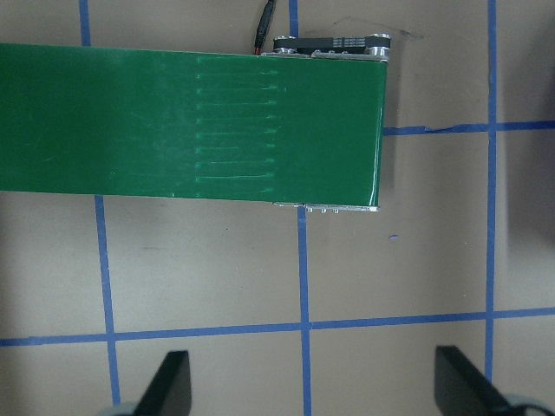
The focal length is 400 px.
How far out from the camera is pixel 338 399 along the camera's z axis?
1.738 feet

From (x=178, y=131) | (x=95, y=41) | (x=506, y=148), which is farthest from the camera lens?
(x=506, y=148)

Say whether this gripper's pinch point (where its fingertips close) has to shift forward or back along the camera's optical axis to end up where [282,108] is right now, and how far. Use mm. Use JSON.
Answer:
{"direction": "forward", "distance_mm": 260}

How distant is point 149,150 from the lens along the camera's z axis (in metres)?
0.418

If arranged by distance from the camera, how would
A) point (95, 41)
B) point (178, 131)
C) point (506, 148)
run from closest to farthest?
1. point (178, 131)
2. point (95, 41)
3. point (506, 148)

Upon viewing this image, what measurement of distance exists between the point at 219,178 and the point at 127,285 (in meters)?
0.198

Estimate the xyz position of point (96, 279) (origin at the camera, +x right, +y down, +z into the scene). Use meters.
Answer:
(-0.232, 0.093, 0.499)

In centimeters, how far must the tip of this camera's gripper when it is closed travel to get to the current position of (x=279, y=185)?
27.9

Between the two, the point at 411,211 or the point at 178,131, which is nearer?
the point at 178,131

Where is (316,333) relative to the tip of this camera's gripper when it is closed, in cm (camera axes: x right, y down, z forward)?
(3.3, 10.6, 35.9)

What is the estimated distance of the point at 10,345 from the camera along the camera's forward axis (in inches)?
19.84

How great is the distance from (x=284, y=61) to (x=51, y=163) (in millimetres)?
262

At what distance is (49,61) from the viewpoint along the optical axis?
40.5cm

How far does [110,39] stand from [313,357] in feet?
1.528

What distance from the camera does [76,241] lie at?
0.493 m

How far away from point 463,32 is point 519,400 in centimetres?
49.0

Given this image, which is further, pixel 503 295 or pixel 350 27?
pixel 503 295

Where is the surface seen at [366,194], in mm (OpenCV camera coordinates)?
(90, -12, 430)

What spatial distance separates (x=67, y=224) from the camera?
1.608 ft

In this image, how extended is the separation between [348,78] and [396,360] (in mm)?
364

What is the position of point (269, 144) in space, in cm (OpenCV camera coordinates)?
(-1.4, -6.4, 42.2)

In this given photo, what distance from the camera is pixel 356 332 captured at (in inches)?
20.51

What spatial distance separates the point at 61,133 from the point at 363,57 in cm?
32.3

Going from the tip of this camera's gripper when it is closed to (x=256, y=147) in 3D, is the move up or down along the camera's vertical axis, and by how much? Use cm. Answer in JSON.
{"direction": "up", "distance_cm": 12.1}

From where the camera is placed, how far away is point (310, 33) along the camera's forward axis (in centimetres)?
48.0

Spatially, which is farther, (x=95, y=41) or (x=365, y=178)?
(x=95, y=41)

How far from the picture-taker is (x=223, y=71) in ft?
1.357
